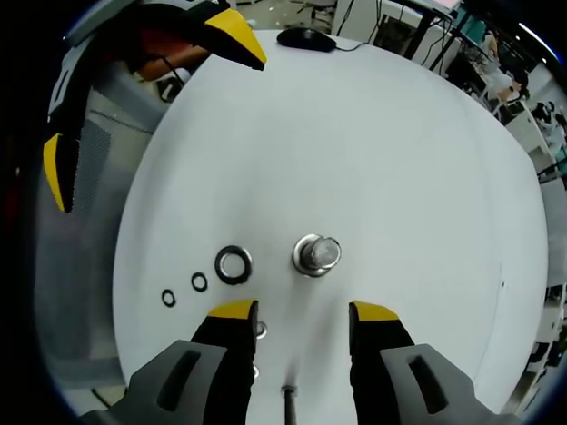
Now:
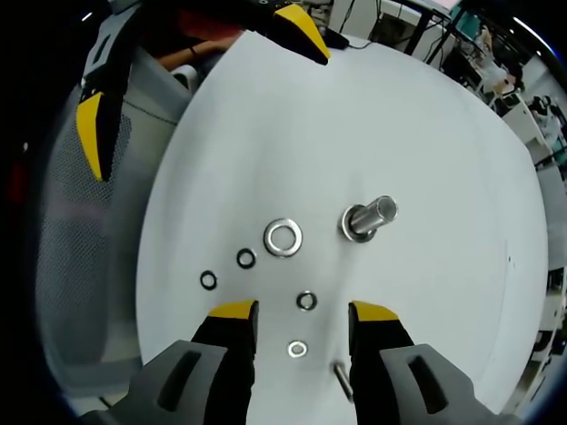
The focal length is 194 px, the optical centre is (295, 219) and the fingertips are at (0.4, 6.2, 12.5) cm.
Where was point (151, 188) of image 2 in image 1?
[124, 203]
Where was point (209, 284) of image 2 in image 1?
[168, 301]
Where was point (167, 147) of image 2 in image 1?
[140, 162]
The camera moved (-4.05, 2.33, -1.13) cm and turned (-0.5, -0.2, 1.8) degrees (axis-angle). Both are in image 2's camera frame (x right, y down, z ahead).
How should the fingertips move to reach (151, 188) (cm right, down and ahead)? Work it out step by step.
In image 1: (124, 203)
Lens distortion: too large to triangulate
Estimated depth ≈ 22.8 cm
Right of the camera ≈ -21.7 cm
Down from the camera ≈ -4.7 cm
From the fingertips = (right, down, depth) − fingertips = (-21.7, -4.7, 22.8) − (0.4, 6.2, 12.5) = (-22.1, -10.9, 10.3) cm
Would the fingertips close on that exact spot? no
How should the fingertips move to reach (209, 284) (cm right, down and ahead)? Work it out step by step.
In image 1: (168, 301)
Lens distortion: too large to triangulate
Estimated depth ≈ 16.3 cm
Right of the camera ≈ -8.2 cm
Down from the camera ≈ 6.1 cm
From the fingertips = (right, down, depth) − fingertips = (-8.2, 6.1, 16.3) − (0.4, 6.2, 12.5) = (-8.6, -0.1, 3.8) cm
Would the fingertips close on that exact spot? no
